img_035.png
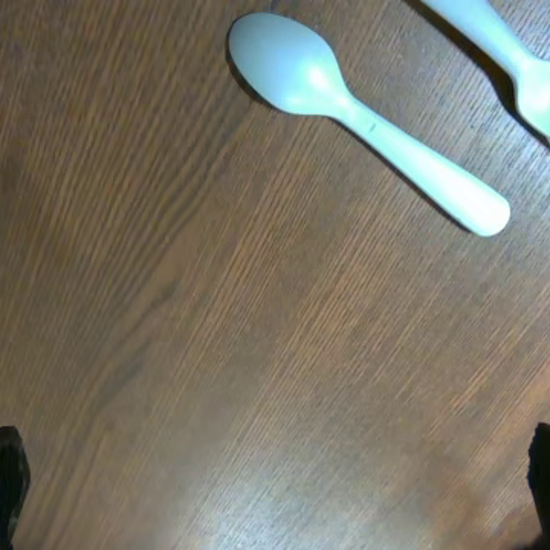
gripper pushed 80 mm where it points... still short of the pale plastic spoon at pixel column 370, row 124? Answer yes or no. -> yes
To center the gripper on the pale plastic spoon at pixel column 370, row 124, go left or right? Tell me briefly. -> Right, as far as I can tell.
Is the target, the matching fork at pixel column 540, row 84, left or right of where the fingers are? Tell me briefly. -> That's right.
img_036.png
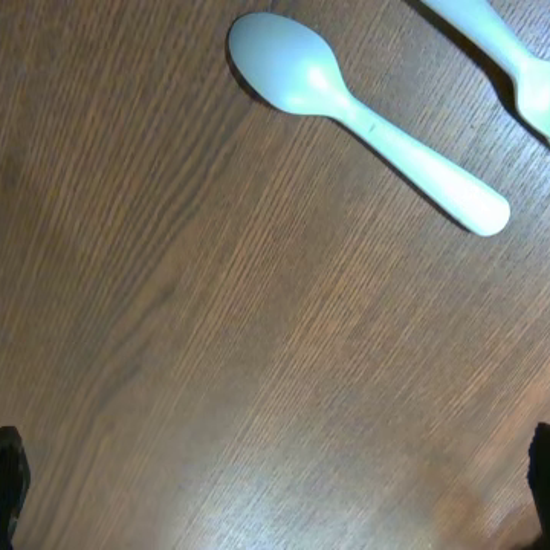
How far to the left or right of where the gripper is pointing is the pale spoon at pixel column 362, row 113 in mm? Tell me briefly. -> About 43 mm to the right.
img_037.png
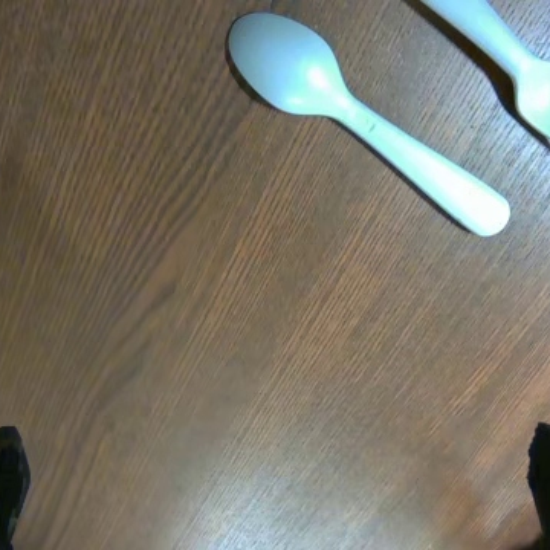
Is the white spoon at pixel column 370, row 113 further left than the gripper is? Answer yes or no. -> no
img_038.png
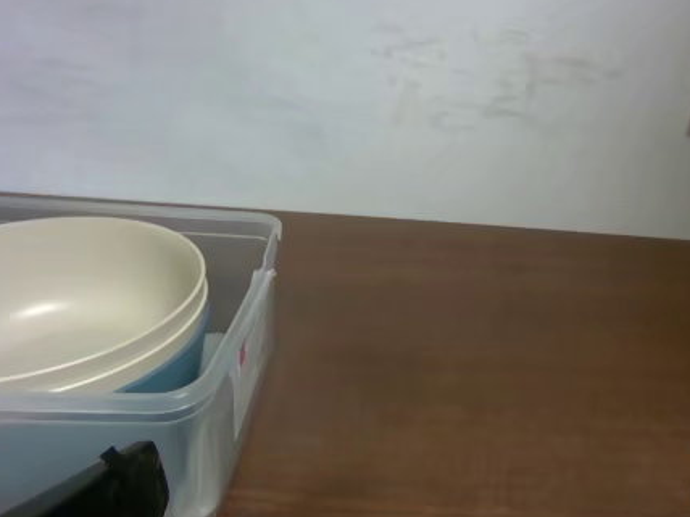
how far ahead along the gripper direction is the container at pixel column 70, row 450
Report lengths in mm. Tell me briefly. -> Approx. 95 mm.
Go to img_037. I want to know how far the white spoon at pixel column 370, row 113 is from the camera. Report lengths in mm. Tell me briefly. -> Estimated at 224 mm.
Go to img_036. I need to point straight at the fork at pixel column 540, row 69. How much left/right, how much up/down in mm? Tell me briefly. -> Shift 120 mm to the right and 63 mm up.
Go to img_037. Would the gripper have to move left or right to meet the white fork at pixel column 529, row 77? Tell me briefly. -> The answer is right.
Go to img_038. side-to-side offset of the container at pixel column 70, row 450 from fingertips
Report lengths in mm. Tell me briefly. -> 146 mm to the left, approximately.
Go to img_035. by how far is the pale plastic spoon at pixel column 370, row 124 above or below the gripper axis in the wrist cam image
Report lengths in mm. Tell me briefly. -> Looks like 39 mm up.
